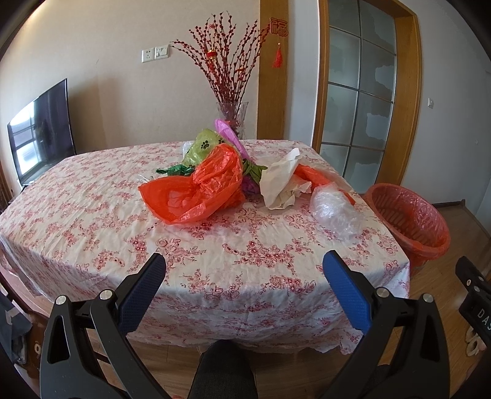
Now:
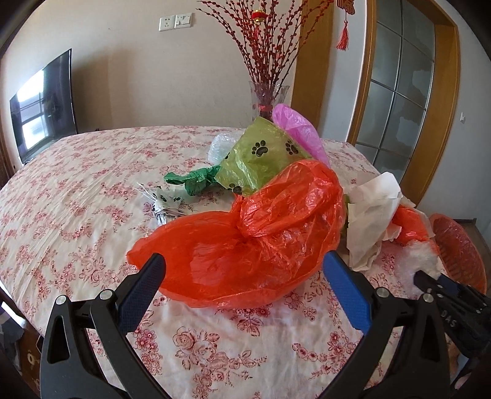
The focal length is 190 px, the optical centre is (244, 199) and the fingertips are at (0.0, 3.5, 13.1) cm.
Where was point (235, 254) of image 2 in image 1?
[190, 196]
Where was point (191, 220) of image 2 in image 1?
[167, 178]
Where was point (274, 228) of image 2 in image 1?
[206, 177]
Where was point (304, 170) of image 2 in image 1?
[221, 149]
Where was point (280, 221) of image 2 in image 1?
[209, 174]
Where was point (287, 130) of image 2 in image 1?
[219, 132]
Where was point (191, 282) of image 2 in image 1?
[167, 211]
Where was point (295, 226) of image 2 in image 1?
[216, 176]
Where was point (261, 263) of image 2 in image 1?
[200, 195]
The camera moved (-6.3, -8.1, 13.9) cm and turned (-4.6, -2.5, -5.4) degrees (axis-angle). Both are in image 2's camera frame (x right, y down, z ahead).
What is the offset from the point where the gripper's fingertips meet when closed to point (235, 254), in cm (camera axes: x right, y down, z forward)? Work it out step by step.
Same point in image 1: (190, 196)
Lens distortion: small
With the camera's turn undone = (190, 196) rotated by (4.6, 2.5, 5.4) degrees = (200, 176)
Disparity in y = 176 - 254 = -78 px
Pixels from centre = 176 - 199 = -23 px
Depth = (focal length · move down - pixels from centre · move ahead) / disparity = (190 · (-8.1) - (-23) · 13.9) / (-78) = (-1539 - (-319.7)) / (-78) = -1219.3 / (-78) = 15.6 cm
Right of the camera ≈ -0.8 cm
Down from the camera ≈ 4.7 cm
Offset = (right, down, depth) - fingertips = (-0.8, 4.7, 15.6) - (0.0, 3.5, 13.1) = (-0.8, 1.2, 2.5) cm
Between the fingers? no
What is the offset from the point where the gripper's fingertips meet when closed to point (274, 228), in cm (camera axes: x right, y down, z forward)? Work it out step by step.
Same point in image 1: (206, 177)
Lens distortion: small
With the camera's turn undone = (206, 177) rotated by (4.6, 2.5, 5.4) degrees = (217, 158)
Disparity in y = 158 - 228 = -70 px
Pixels from centre = 158 - 199 = -41 px
Depth = (focal length · move down - pixels from centre · move ahead) / disparity = (190 · (-8.1) - (-41) · 13.9) / (-70) = (-1539 - (-569.9)) / (-70) = -969.1 / (-70) = 13.8 cm
Right of the camera = (x - centre x) · depth / focal length = (274 - 244) · 13.8 / 190 = 2.2 cm
Down from the camera = (y - centre y) · depth / focal length = (228 - 199) · 13.8 / 190 = 2.1 cm
Offset = (right, down, depth) - fingertips = (2.2, 2.1, 13.8) - (0.0, 3.5, 13.1) = (2.2, -1.4, 0.7) cm
Between the fingers? maybe
